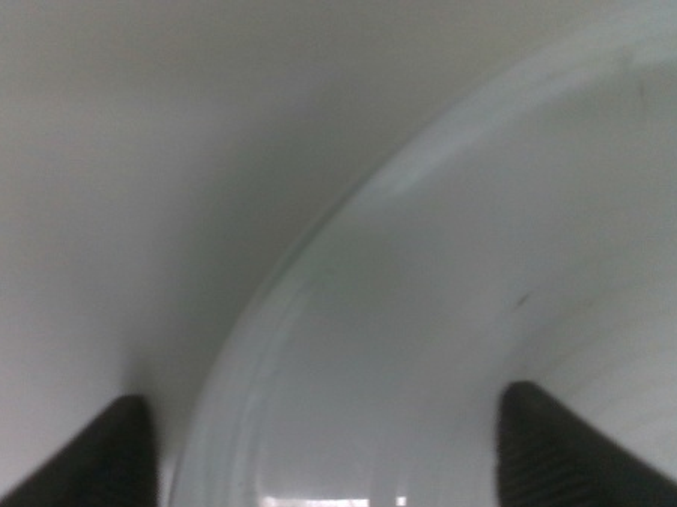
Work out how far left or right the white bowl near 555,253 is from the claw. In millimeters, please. My estimate is 40 mm to the right.
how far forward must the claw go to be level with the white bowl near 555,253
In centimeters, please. Close to 1.6 cm.
